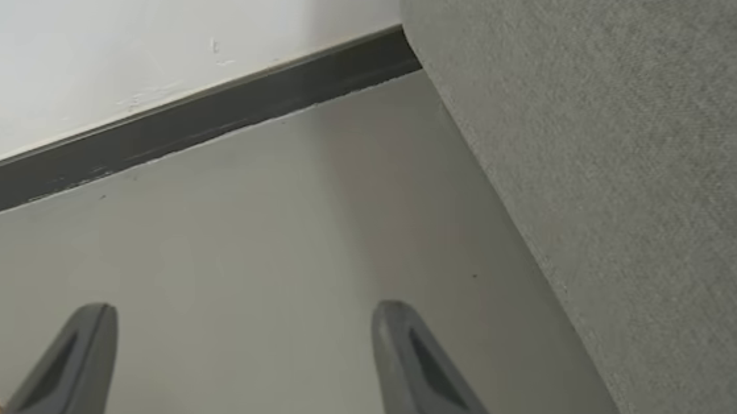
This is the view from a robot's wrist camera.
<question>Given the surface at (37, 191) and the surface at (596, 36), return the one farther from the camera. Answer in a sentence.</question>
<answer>Between the surface at (37, 191) and the surface at (596, 36), the more distant from the lens is the surface at (37, 191).</answer>
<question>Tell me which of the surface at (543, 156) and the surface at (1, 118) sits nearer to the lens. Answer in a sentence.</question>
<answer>Comparing how far the surface at (543, 156) and the surface at (1, 118) are from the camera, the nearer is the surface at (543, 156).</answer>
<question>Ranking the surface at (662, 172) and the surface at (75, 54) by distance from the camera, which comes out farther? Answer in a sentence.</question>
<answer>Depth comparison of the surface at (662, 172) and the surface at (75, 54): the farther is the surface at (75, 54).</answer>
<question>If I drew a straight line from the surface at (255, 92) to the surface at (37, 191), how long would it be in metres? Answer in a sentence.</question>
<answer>In the real scene, the surface at (255, 92) and the surface at (37, 191) are separated by 0.210 m, point to point.</answer>
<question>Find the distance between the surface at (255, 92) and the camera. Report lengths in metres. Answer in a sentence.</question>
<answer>Seen from the camera, the surface at (255, 92) lies at a depth of 0.532 m.</answer>
